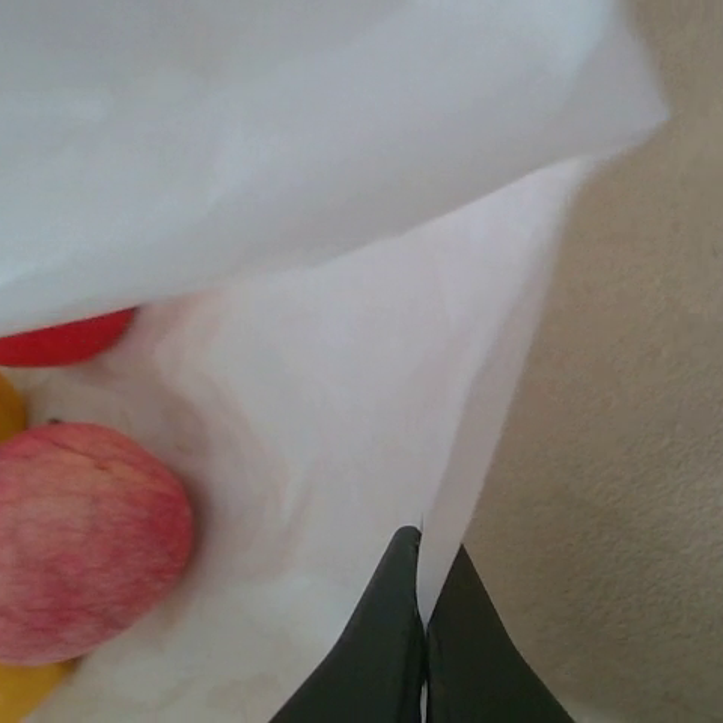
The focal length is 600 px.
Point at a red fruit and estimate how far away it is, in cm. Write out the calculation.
Position in the image: (64, 345)
Opposite edges: (41, 328), (49, 365)
Apparent size = √((49 − 41)² + (365 − 328)²) = 38 px
Physical size ≈ 1.3 cm
Distance from the camera = focal length × physical size / apparent size = 600 × 1.3 / 38 = 20.5 cm
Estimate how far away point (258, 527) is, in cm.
16.6
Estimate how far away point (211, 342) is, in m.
0.185
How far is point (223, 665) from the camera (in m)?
0.168
